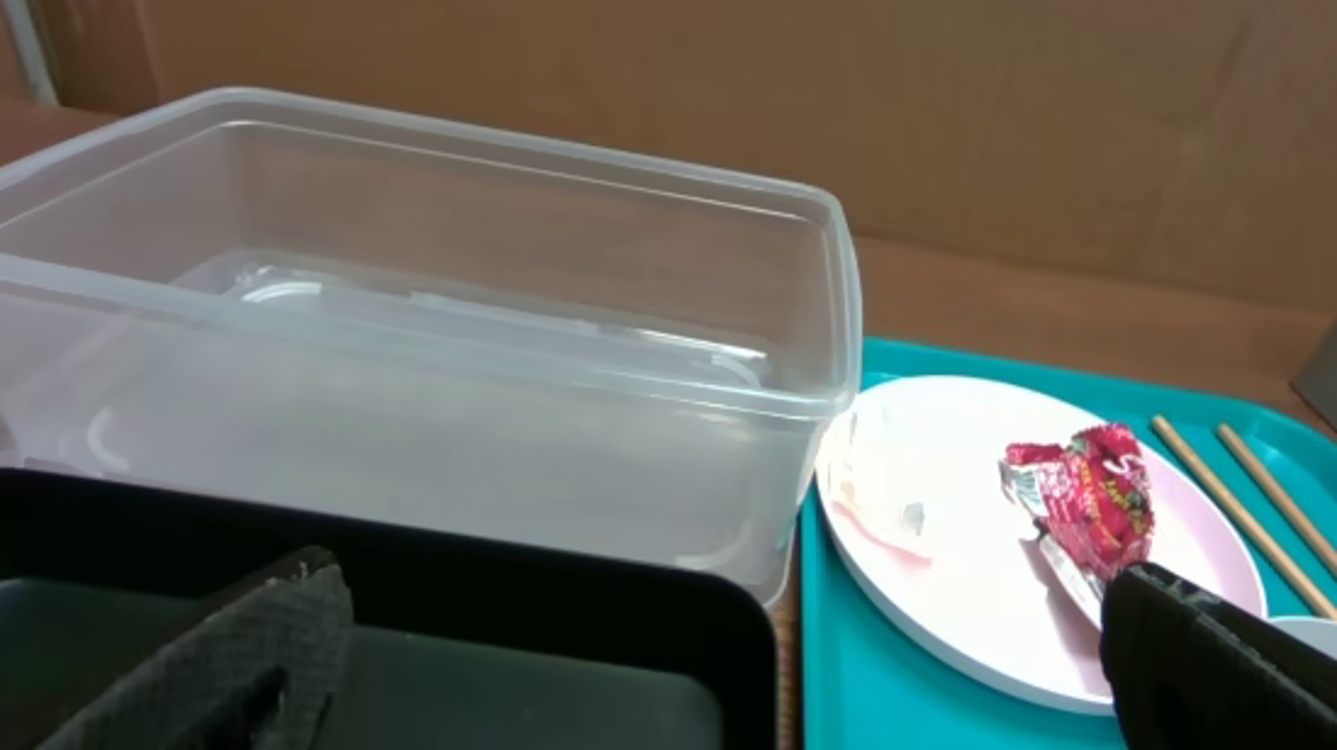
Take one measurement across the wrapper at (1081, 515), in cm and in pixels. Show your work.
Actual span ≈ 5.0 cm
Opposite edges: (1039, 525), (1151, 500)
Span in pixels = √((1151 − 1039)² + (525 − 500)²) = 115 px
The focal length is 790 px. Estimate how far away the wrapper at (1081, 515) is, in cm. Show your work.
Depth = focal length × actual span ÷ span in pixels = 790 × 5.0 ÷ 115 = 34.3 cm
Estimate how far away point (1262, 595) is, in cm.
31.0
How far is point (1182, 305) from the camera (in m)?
0.607
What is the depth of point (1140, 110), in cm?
56.3
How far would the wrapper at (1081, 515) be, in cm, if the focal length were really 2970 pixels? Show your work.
Depth = focal length × actual span ÷ span in pixels = 2970 × 5.0 ÷ 115 = 129.1 cm
